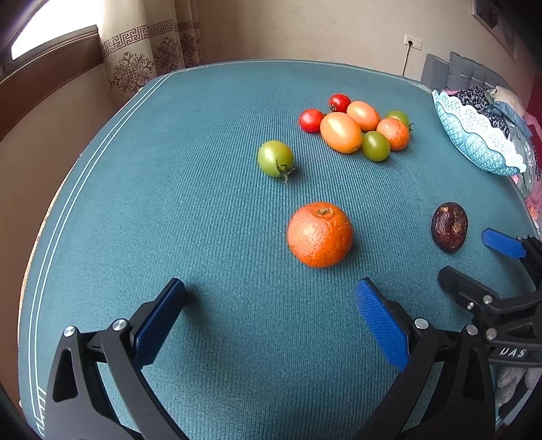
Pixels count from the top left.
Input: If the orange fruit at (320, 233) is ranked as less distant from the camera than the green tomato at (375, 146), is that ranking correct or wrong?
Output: correct
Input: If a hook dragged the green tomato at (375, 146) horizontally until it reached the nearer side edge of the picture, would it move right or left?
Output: right
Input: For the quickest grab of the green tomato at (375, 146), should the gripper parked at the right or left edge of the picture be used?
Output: right
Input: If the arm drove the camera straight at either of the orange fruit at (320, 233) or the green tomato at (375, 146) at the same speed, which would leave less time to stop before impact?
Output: the orange fruit
